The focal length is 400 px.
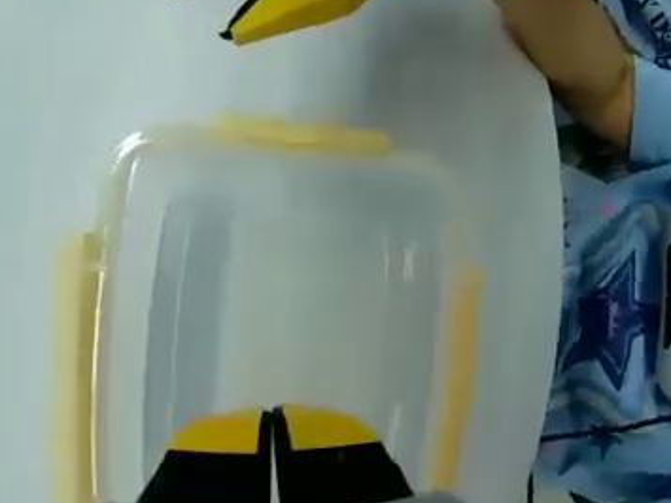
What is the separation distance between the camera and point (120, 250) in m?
0.19

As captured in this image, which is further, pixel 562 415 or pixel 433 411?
pixel 562 415

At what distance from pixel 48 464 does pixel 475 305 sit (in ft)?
0.90

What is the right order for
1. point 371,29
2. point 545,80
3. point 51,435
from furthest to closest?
point 545,80, point 371,29, point 51,435

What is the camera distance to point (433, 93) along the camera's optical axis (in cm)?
24.0

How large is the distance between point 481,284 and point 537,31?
180mm

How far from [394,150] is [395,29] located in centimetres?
9.1

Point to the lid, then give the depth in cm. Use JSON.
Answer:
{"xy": [284, 250], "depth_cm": 20.8}

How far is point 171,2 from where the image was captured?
8.14 inches

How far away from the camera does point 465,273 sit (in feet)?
0.76

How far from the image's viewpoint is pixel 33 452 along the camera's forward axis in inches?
6.39

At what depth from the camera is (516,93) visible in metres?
0.26

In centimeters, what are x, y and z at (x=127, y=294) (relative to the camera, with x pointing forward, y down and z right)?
(18.7, 2.4, -10.7)

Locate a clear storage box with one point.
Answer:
(275, 297)

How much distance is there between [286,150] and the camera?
214mm

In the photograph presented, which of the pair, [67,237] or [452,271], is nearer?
[67,237]

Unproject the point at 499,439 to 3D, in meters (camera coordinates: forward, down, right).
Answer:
(0.229, 0.125, 0.114)

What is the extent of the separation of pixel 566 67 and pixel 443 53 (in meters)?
0.10

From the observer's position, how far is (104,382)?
179 millimetres
